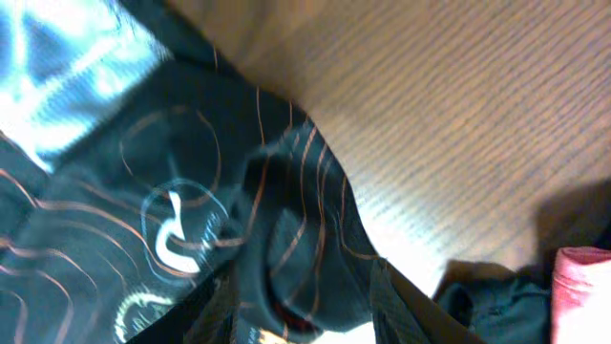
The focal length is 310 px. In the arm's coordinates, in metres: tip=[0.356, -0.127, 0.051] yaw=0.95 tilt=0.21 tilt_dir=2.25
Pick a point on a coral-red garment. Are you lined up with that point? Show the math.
Coral-red garment: pixel (582, 271)
Spot straight below the gripper: (296, 219)
Gap right in the picture ≈ 0.134 m
Gap up in the picture ≈ -0.022 m
Picture right, in the arm's axes = (cos(yaw), sin(yaw)) = (cos(0.95), sin(0.95)) = (0.582, 0.813)
Picture up, in the arm's axes = (-sin(yaw), cos(yaw)) = (-0.813, 0.582)
Move = gap right × picture right + gap up × picture up = 0.134 × (0.582, 0.813) + (-0.022) × (-0.813, 0.582) = (0.096, 0.096) m
Goal = tip + move = (0.356, -0.127) + (0.096, 0.096) = (0.452, -0.031) m
Distance to move = √(0.096² + 0.096²) = 0.136 m
Lined up (within 0.02 m)? 0.136 ≥ 0.02, so no
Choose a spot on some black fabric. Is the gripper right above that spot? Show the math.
Black fabric: pixel (499, 307)
Spot straight below the gripper: (296, 219)
Gap right in the picture ≈ 0.108 m
Gap up in the picture ≈ -0.052 m
Picture right, in the arm's axes = (cos(yaw), sin(yaw)) = (cos(0.95), sin(0.95)) = (0.582, 0.813)
Picture up, in the arm's axes = (-sin(yaw), cos(yaw)) = (-0.813, 0.582)
Move = gap right × picture right + gap up × picture up = 0.108 × (0.582, 0.813) + (-0.052) × (-0.813, 0.582) = (0.105, 0.058) m
Goal = tip + move = (0.356, -0.127) + (0.105, 0.058) = (0.461, -0.069) m
Distance to move = √(0.105² + 0.058²) = 0.120 m
Lined up (within 0.02 m)? 0.120 ≥ 0.02, so no
